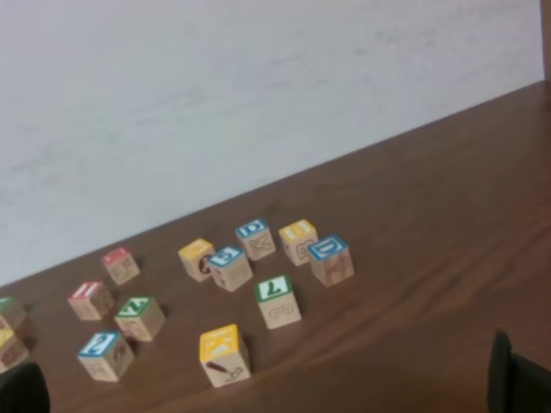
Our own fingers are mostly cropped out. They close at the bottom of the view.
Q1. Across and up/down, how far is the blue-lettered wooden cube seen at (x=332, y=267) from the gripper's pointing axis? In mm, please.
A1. right: 63 millimeters, down: 113 millimeters

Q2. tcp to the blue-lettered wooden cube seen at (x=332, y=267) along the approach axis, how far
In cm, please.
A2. about 27.5 centimeters

